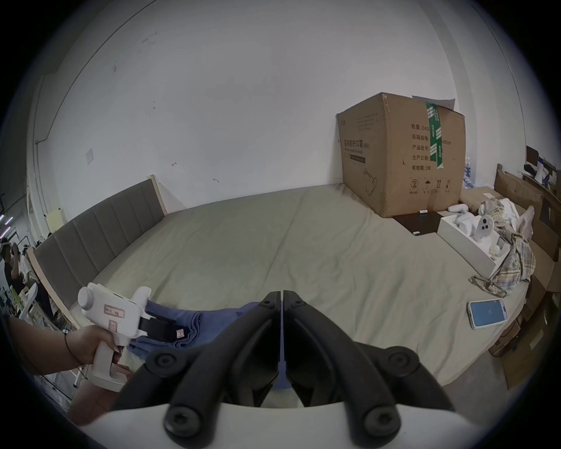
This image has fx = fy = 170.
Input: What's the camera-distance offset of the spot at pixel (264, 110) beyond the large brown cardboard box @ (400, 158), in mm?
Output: 450 mm
